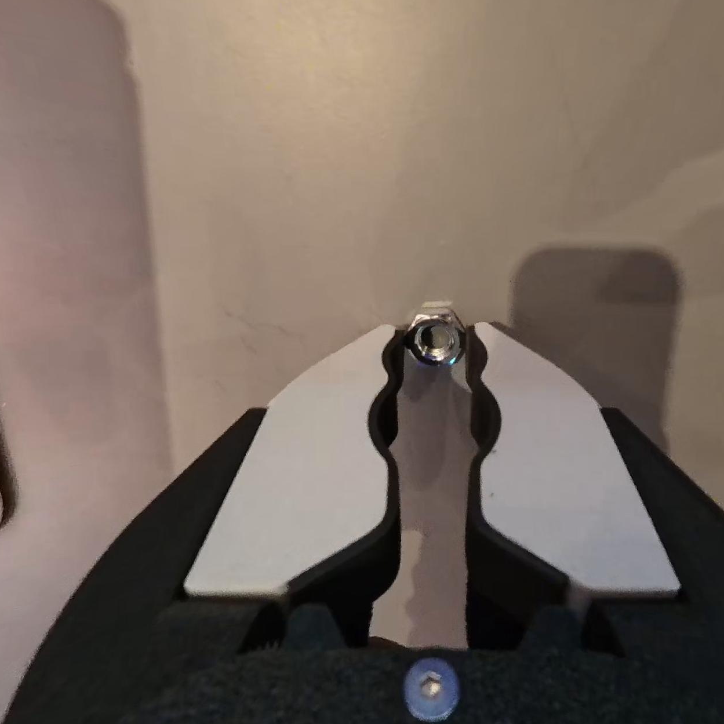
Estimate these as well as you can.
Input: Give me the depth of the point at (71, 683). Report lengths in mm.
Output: 59
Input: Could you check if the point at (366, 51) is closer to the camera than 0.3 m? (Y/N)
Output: Y.
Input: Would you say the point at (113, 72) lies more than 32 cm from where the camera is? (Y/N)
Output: N.
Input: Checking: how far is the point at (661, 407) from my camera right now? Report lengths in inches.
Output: 5
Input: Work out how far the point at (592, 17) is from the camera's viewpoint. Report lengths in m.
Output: 0.11
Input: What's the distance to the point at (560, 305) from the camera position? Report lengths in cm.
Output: 13
